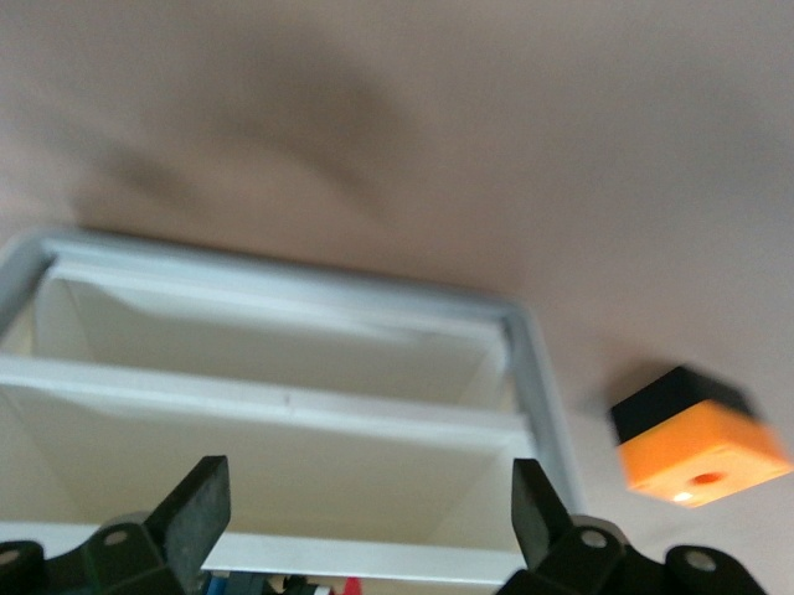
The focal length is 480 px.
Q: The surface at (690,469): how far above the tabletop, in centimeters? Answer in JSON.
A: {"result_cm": 6.4}
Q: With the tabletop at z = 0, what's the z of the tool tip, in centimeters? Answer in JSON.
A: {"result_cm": 14.0}
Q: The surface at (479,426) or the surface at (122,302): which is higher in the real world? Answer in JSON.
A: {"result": "surface at (479,426)"}
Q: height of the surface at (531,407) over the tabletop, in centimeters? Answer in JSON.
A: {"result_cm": 7.1}
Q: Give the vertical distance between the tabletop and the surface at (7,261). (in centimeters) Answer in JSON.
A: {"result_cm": 3.8}
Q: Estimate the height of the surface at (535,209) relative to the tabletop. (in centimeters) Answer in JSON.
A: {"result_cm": 0.0}
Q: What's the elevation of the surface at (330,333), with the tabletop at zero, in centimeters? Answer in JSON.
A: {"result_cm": 2.1}
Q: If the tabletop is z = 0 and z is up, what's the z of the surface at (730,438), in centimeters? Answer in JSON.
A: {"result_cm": 5.7}
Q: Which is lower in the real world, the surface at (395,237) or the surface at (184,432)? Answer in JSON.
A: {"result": "surface at (395,237)"}
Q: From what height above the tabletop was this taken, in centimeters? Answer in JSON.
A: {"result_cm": 20.8}
